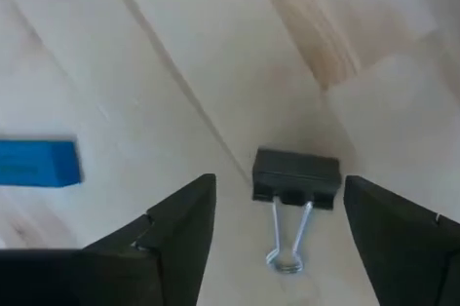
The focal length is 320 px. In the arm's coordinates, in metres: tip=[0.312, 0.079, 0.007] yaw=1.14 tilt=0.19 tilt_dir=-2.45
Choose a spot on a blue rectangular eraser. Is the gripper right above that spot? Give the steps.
Blue rectangular eraser: at (23, 162)
Where the gripper would land: (283, 175)
Offset right in the image: about -0.116 m
Offset up in the image: about -0.003 m
Image right, in the arm's axes = (cos(yaw), sin(yaw)) = (cos(1.14), sin(1.14)) = (0.418, 0.909)
Image up, in the arm's axes = (-sin(yaw), cos(yaw)) = (-0.909, 0.418)
Move = offset right * image right + offset up * image up = -0.116 * (0.418, 0.909) + (-0.003) * (-0.909, 0.418) = (-0.046, -0.107) m
Target = tip + move = (0.312, 0.079) + (-0.046, -0.107) = (0.266, -0.028) m
Length of the move = sqrt((-0.046)^2 + (-0.107)^2) = 0.116 m
Lined up (within 0.02 m)? 0.116 >= 0.02, so no
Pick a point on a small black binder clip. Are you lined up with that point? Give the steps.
Small black binder clip: at (296, 178)
Where the gripper would land: (283, 175)
Offset right in the image: about 0.005 m
Offset up in the image: about -0.001 m
Image right, in the arm's axes = (cos(yaw), sin(yaw)) = (cos(1.14), sin(1.14)) = (0.418, 0.909)
Image up, in the arm's axes = (-sin(yaw), cos(yaw)) = (-0.909, 0.418)
Move = offset right * image right + offset up * image up = 0.005 * (0.418, 0.909) + (-0.001) * (-0.909, 0.418) = (0.003, 0.004) m
Target = tip + move = (0.312, 0.079) + (0.003, 0.004) = (0.315, 0.083) m
Length of the move = sqrt(0.003^2 + 0.004^2) = 0.005 m
Lined up (within 0.02 m)? 0.005 < 0.02, so yes
